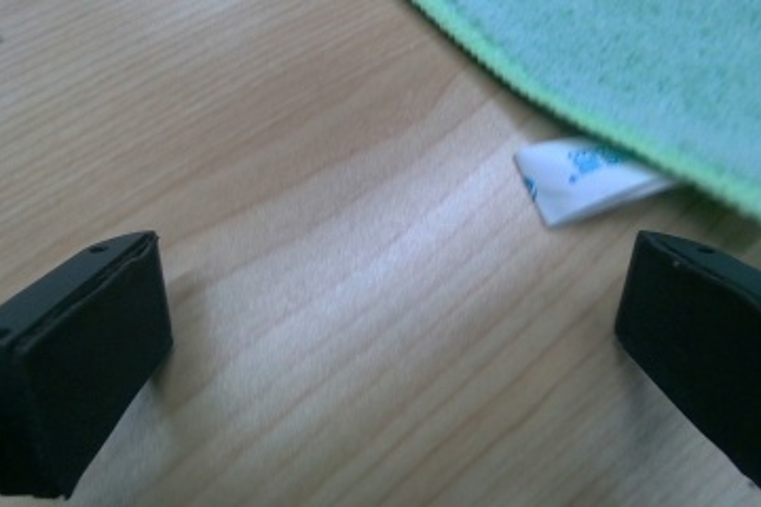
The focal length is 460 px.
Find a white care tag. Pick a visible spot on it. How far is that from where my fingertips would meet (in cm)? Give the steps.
Where the fingertips would meet: pixel (384, 233), depth ≈ 10.8 cm
White care tag: pixel (582, 180), depth ≈ 10.7 cm
Forward = object depth − fingertip depth = 10.7 − 10.8 = -0.1 cm
Right of the fingertips ≈ 4.6 cm
Down from the fingertips ≈ -1.3 cm
Total distance = √(forward² + right² + down²) = √((-0.1)² + 4.6² + (-1.3)²) = 4.8 cm
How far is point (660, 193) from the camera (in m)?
0.109
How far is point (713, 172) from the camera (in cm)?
11.1
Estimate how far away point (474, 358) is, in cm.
9.5
